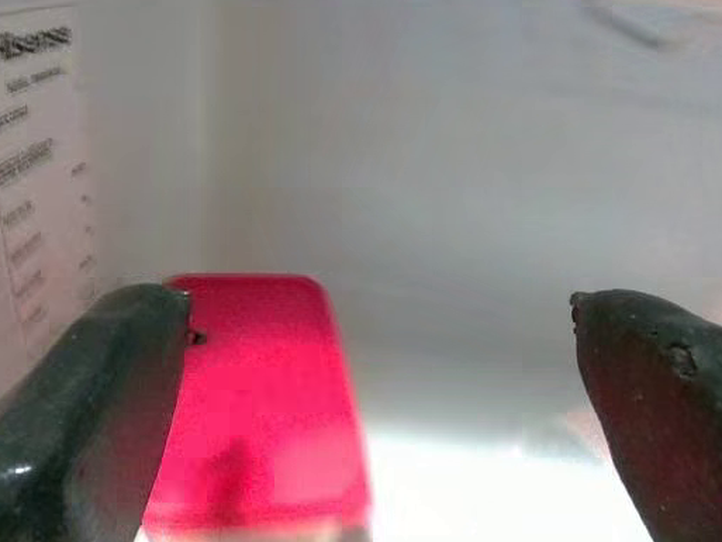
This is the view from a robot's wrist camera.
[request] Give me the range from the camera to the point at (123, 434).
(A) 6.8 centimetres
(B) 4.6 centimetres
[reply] A
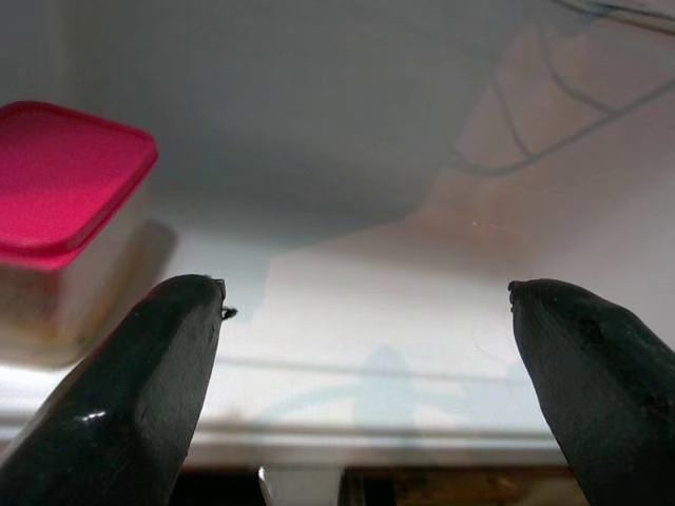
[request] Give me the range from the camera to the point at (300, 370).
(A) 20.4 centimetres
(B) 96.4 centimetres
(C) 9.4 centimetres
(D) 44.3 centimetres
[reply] A
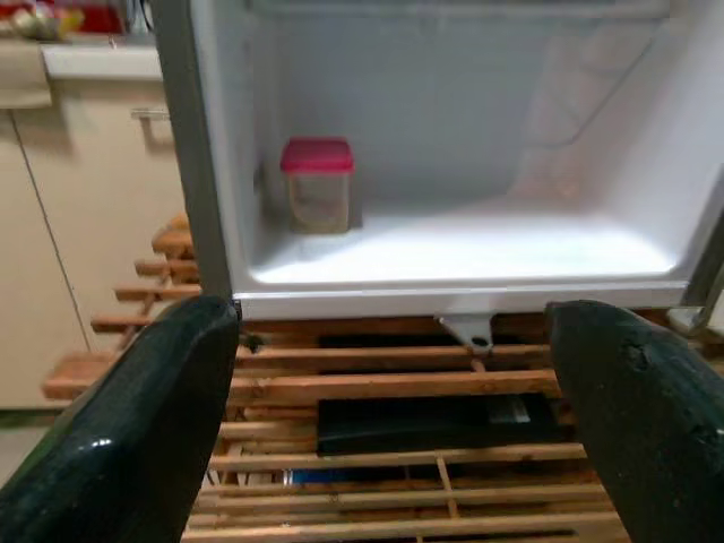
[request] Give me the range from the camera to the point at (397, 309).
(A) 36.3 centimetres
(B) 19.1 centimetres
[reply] A
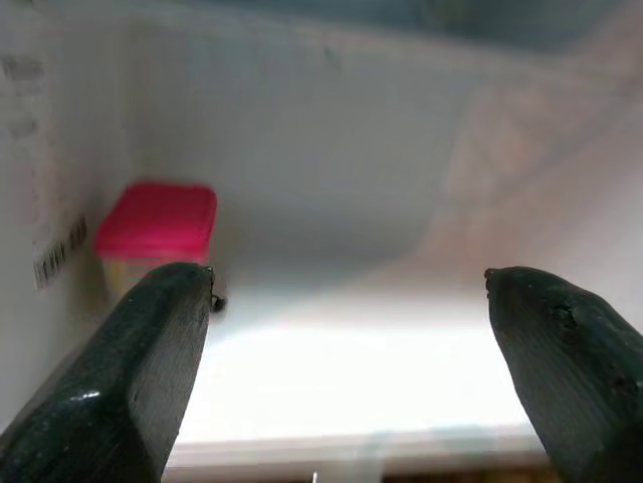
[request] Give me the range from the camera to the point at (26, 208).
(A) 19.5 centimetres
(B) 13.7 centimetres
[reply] A
